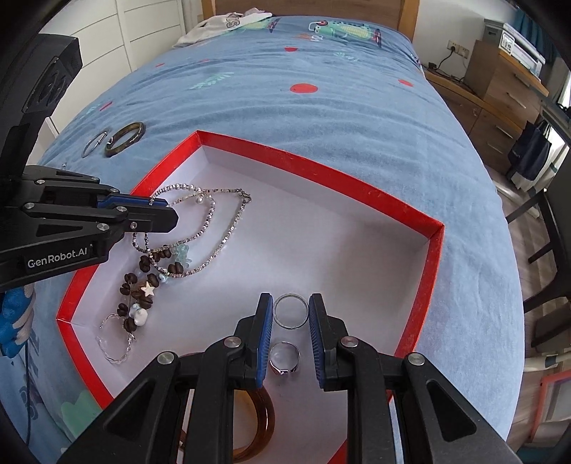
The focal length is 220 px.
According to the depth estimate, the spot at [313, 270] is 0.140 metres from the camera.
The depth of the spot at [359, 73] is 0.365 metres.
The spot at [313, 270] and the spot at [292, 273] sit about 0.013 metres from each other.
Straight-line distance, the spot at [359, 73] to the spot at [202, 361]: 0.549 metres.
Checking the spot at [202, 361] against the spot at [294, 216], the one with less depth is the spot at [202, 361].
